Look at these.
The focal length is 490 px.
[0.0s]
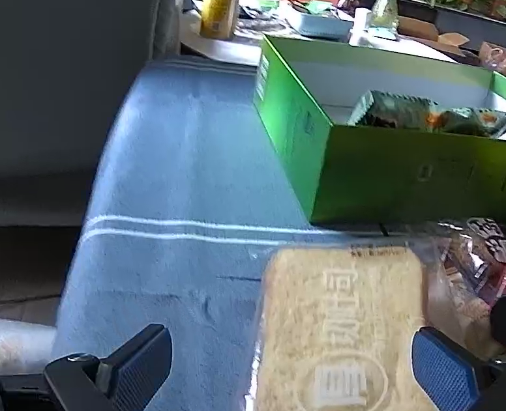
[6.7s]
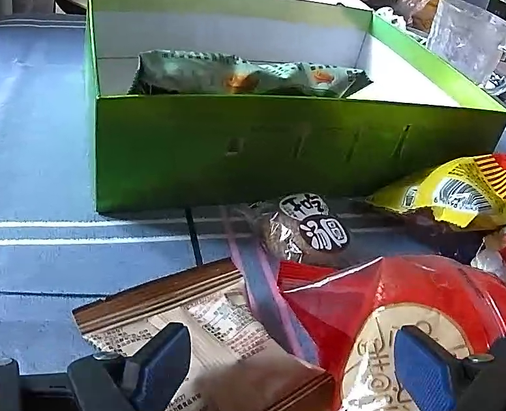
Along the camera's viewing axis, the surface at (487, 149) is 12.6 inches out.
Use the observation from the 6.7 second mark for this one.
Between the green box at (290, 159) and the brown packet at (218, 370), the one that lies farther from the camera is the green box.
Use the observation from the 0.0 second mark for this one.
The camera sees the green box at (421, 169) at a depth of 11.6 inches.
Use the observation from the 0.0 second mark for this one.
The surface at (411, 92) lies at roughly 19.2 inches from the camera.
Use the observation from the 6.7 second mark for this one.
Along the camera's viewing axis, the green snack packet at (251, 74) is 9.4 inches out.
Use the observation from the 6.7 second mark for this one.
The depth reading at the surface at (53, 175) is 10.5 inches.
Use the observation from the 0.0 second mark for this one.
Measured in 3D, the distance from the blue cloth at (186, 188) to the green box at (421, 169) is 6.0 inches.
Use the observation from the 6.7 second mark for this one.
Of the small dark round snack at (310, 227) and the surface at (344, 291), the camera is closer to the surface at (344, 291).
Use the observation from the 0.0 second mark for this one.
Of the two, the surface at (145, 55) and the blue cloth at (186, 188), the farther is the surface at (145, 55).
